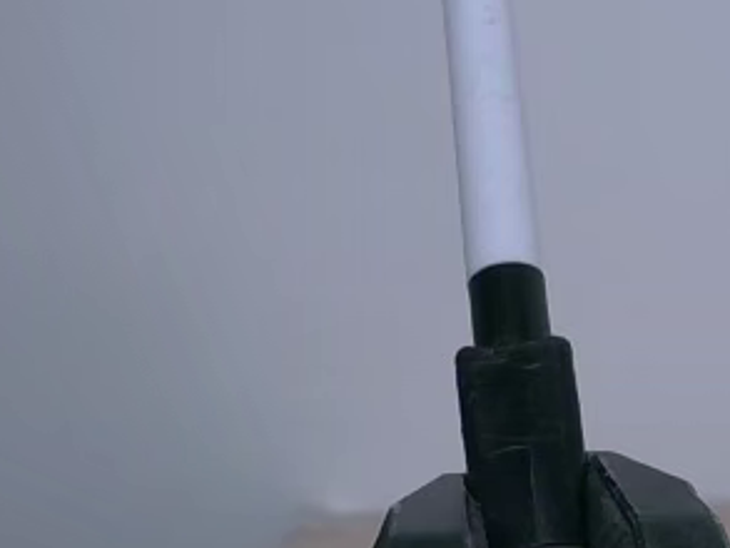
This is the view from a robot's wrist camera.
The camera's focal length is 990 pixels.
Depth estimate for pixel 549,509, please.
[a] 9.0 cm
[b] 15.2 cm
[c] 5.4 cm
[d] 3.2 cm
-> a
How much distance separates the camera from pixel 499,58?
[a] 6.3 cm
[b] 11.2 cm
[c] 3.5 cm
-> b
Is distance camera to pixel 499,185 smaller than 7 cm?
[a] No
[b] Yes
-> a
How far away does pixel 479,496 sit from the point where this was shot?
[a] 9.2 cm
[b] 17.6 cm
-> a
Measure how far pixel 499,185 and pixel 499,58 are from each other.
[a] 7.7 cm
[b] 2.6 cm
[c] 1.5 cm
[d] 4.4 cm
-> c
